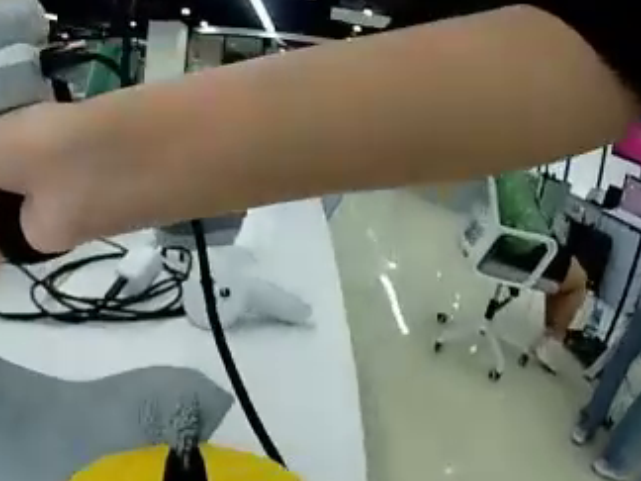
Q: The spot at (64, 262) closer than the spot at (426, 58)?
A: no
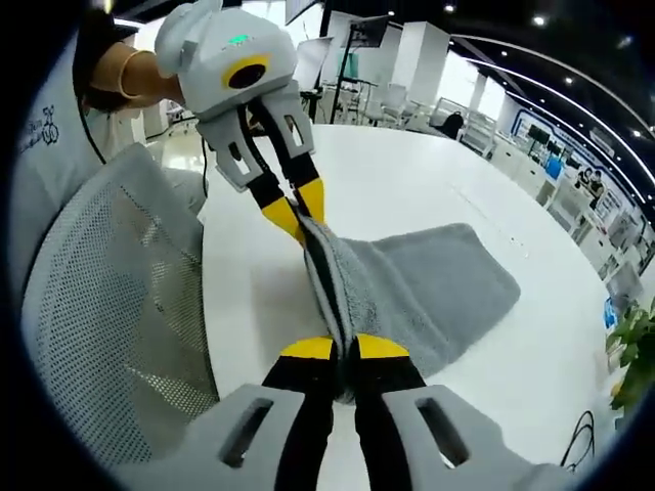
Q: The spot at (278, 264) closer than the spot at (409, 231)?
A: yes
